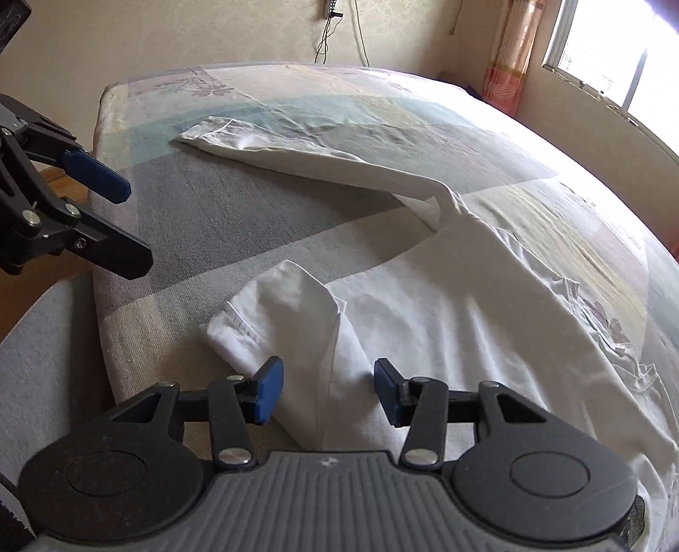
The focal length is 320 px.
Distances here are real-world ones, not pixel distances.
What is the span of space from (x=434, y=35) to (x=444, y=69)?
36.6 centimetres

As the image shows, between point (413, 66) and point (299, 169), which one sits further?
point (413, 66)

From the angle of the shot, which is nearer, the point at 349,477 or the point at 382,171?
the point at 349,477

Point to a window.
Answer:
(602, 51)

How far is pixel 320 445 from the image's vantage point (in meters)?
0.139

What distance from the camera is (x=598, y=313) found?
0.297 meters

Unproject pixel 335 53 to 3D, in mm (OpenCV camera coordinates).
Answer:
(37, -1413, 1484)

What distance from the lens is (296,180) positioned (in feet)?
1.120

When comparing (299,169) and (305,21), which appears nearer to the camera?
(299,169)

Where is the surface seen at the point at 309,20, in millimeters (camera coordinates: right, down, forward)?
(-108, -1464, 1232)

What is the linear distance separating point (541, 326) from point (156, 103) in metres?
0.744

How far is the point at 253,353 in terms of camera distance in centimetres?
16.2

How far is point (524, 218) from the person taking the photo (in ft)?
1.313

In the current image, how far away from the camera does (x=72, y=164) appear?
14.6 centimetres

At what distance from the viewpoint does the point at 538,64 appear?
1.514m

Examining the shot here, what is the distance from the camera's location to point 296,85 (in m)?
0.655

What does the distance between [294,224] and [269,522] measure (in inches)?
10.57

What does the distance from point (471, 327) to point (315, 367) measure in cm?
14.7
